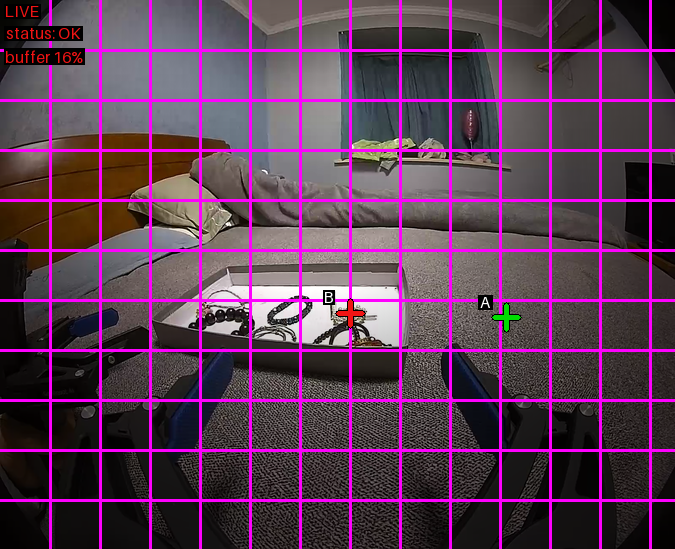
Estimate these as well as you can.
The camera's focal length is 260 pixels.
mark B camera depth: 0.312 meters.
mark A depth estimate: 0.253 meters.
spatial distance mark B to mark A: 0.191 meters.
